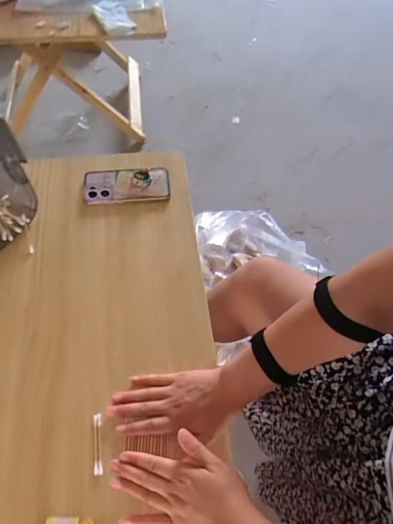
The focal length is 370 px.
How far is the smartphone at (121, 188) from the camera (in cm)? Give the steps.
Edges: (82, 189), (169, 183)
Actual size parallel to the image plane: about 16.8 cm
Size in pixels = sqrt((169 - 82)^2 + (189 - 183)^2) = 87 px
Depth = focal length * actual size / size in pixels = 370 * 16.8 / 87 = 71.4 cm
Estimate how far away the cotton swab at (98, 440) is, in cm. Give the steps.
Edges: (98, 413), (98, 476)
Actual size parallel to the image plane: about 8.5 cm
Size in pixels = 476 - 413 = 63 px
Depth = focal length * actual size / size in pixels = 370 * 8.5 / 63 = 49.9 cm
